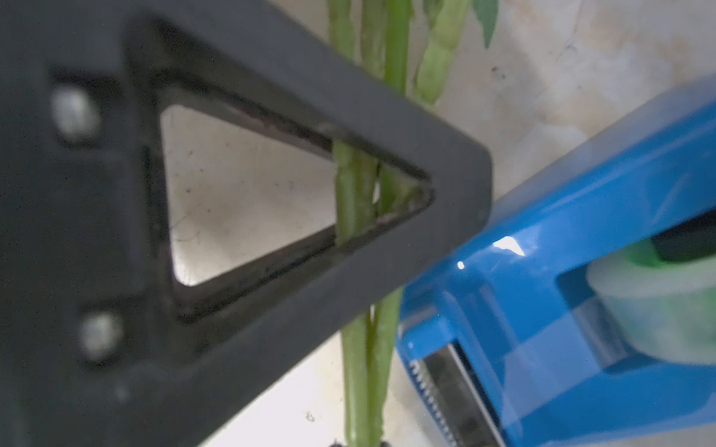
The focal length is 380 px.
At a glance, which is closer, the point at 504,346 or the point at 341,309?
the point at 341,309

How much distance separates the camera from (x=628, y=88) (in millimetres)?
105

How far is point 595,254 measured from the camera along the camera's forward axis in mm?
76

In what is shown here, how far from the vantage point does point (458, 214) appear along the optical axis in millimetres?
77

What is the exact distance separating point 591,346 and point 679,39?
8.4cm

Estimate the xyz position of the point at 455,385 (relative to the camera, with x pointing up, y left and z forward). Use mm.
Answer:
(-33, -21, 84)

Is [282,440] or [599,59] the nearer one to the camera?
[599,59]

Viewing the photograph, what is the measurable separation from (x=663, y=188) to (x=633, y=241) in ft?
0.034

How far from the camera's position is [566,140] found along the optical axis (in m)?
0.108

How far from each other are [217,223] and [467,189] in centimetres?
8.5

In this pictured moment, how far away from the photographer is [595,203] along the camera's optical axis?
74 millimetres

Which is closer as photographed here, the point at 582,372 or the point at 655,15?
the point at 582,372

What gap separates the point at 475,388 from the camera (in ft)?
0.275

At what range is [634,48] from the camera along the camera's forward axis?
0.105 metres

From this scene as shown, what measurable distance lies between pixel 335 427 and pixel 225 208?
75mm

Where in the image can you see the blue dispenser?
(649, 229)

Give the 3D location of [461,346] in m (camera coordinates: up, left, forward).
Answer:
(-0.025, -0.023, 0.084)

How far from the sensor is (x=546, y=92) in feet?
0.357
